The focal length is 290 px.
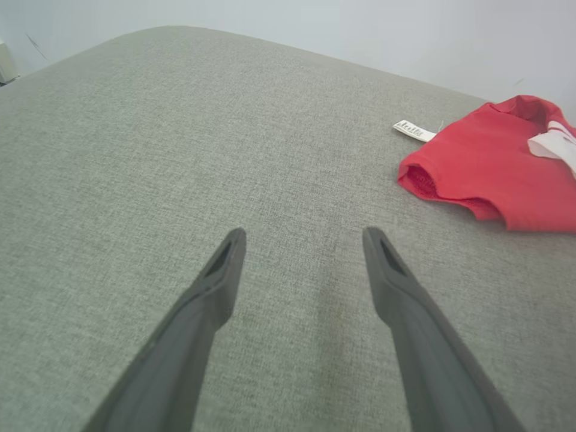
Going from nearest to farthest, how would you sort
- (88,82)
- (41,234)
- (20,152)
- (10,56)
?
(41,234) < (20,152) < (88,82) < (10,56)

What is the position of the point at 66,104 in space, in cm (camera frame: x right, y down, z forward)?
(-16.8, -8.5, 22.6)

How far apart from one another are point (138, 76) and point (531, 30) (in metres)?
0.590

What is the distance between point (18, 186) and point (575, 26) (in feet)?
2.385

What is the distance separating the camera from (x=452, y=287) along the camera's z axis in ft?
0.497

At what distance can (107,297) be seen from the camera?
0.445ft

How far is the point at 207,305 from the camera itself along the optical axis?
80 millimetres

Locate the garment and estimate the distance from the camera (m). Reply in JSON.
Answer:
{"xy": [518, 174], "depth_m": 0.206}

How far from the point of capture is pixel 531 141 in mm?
236

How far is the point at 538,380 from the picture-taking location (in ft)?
0.414

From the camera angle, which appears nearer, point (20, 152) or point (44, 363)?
point (44, 363)

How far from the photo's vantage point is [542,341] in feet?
0.451

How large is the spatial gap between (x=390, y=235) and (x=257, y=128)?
0.125 metres

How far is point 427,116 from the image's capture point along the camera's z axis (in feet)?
0.898

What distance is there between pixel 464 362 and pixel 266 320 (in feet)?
0.304

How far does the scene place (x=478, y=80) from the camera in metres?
0.515

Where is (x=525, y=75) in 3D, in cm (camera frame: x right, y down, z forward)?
(41.8, -24.9, 49.0)

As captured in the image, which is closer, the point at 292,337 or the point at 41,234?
the point at 292,337
